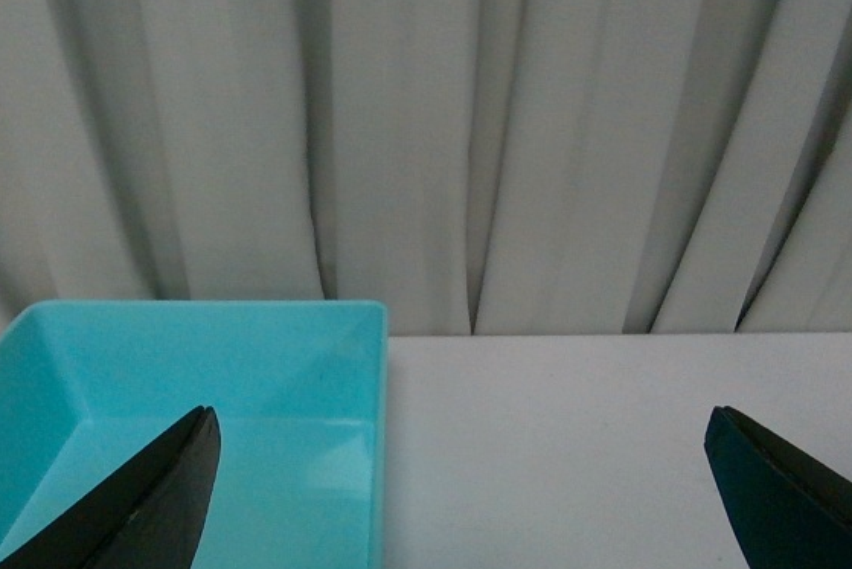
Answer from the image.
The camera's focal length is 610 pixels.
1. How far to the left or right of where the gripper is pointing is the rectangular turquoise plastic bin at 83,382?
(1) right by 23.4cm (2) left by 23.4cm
(2)
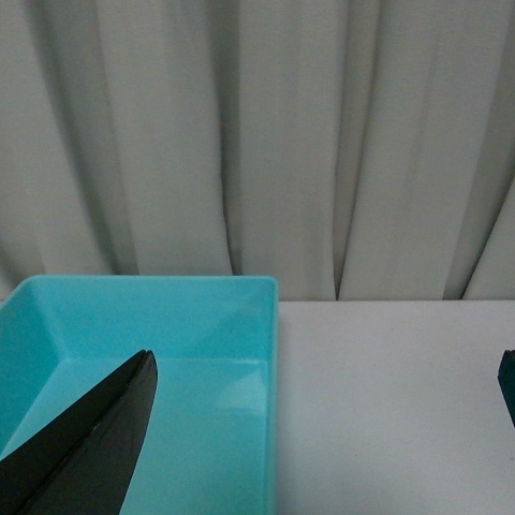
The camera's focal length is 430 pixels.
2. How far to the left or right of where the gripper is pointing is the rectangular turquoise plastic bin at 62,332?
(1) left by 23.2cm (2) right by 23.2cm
(1)
